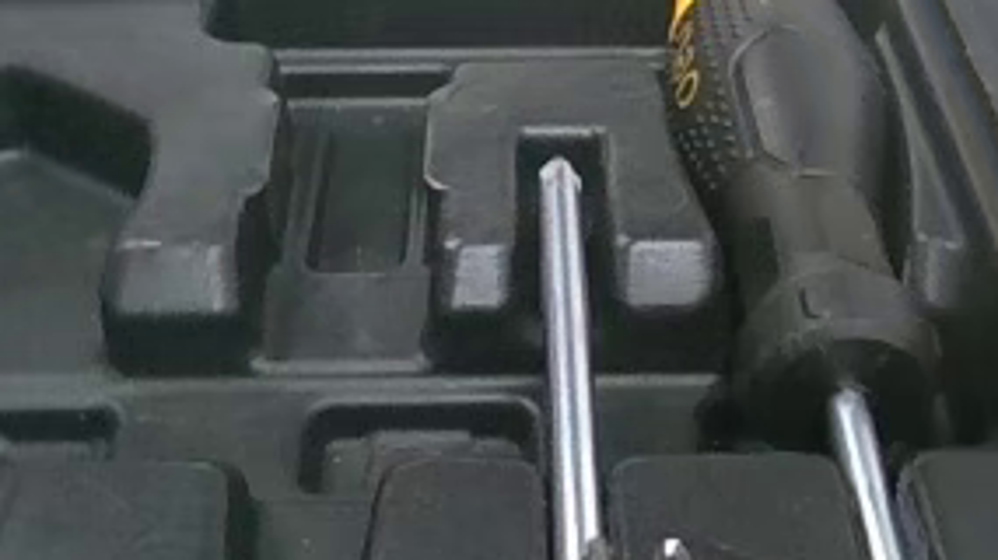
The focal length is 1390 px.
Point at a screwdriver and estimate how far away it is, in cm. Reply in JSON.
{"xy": [775, 89], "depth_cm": 16.0}
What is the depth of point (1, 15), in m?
0.181
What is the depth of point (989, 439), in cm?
13.4
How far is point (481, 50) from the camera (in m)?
0.195
